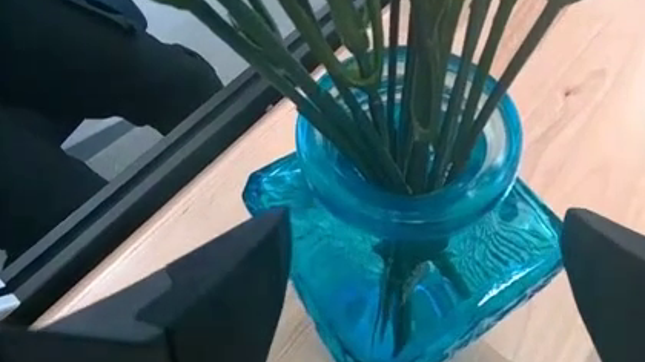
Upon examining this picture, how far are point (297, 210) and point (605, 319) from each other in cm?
7.9

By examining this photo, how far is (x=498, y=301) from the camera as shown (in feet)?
0.393

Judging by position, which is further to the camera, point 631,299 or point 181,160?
point 181,160

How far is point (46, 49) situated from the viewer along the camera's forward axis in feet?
2.089

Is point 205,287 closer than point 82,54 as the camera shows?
Yes

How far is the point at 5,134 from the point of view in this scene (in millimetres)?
588

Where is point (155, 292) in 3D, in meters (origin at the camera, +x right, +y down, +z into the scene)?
(-0.023, 0.015, 0.072)

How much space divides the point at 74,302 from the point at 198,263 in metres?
0.171

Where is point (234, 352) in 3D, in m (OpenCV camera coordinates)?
(-0.013, 0.026, 0.079)

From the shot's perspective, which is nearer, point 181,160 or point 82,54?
point 181,160

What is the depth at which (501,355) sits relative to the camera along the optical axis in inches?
7.55

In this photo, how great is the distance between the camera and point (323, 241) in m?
0.133

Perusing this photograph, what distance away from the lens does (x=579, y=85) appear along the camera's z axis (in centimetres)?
25.9

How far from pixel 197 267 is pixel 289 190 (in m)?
0.059

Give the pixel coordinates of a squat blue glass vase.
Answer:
[412, 240]

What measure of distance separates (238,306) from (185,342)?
1.6 cm

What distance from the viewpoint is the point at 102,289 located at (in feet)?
0.748

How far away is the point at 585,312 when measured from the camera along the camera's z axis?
0.304 feet
